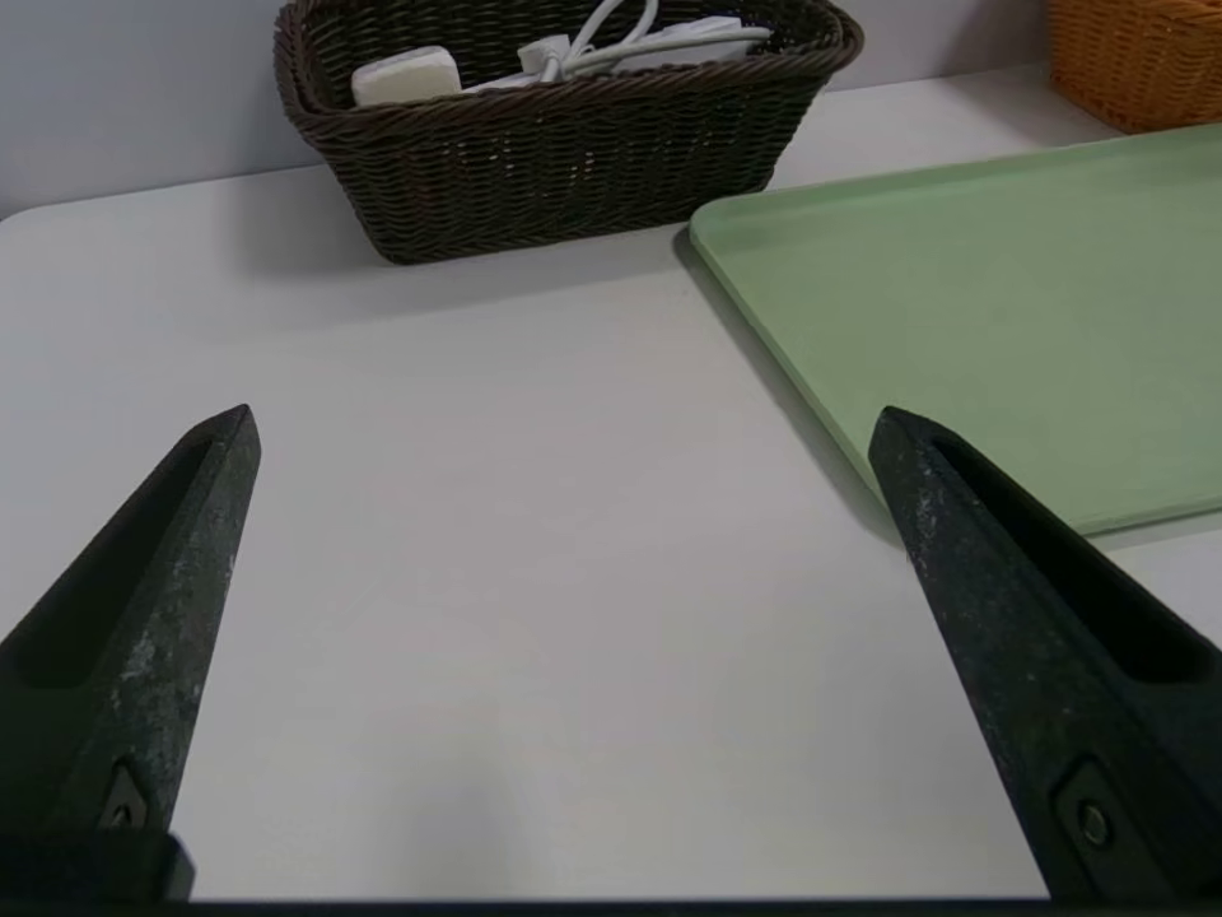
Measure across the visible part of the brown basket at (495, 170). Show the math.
True span: about 25.3 cm
Edges: (299, 131), (793, 131)
Span in the image = 793 - 299 = 494 px
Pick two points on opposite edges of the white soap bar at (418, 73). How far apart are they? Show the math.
True span: about 5.8 cm
Edges: (353, 86), (455, 67)
Span in the image = sqrt((455 - 353)^2 + (86 - 67)^2) = 104 px
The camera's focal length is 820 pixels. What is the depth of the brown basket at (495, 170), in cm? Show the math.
Distance from the camera = focal length * true span / span in the image = 820 * 25.3 / 494 = 42.0 cm
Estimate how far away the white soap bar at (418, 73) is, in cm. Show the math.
Distance from the camera = focal length * true span / span in the image = 820 * 5.8 / 104 = 45.7 cm
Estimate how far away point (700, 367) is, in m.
0.38
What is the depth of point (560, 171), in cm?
42.4
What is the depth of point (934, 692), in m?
0.26
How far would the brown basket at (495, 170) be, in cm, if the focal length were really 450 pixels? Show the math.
Distance from the camera = focal length * true span / span in the image = 450 * 25.3 / 494 = 23.0 cm
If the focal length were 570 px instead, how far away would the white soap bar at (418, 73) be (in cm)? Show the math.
Distance from the camera = focal length * true span / span in the image = 570 * 5.8 / 104 = 31.8 cm
